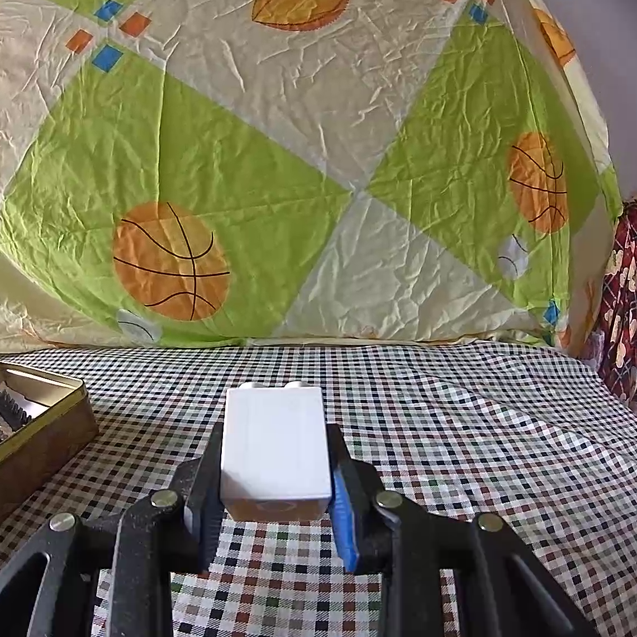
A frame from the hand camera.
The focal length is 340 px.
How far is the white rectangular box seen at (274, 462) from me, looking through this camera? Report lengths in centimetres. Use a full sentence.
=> The white rectangular box seen at (274, 462) is at a depth of 9.4 centimeters.
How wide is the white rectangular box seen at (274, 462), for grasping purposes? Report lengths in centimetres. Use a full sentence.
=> Width-wise, the white rectangular box seen at (274, 462) comes in at 3.1 centimeters.
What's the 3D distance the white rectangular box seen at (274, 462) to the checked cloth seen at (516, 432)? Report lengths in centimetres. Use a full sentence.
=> The white rectangular box seen at (274, 462) and the checked cloth seen at (516, 432) sit about 29.2 centimeters from each other.
